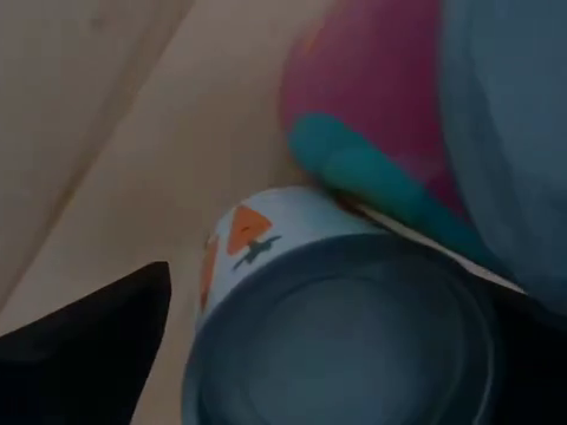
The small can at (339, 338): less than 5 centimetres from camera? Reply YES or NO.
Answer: NO
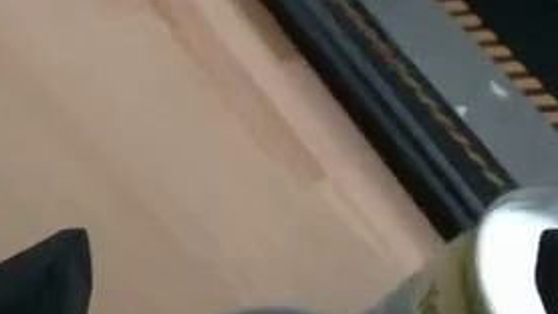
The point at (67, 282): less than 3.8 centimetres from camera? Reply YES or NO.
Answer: NO
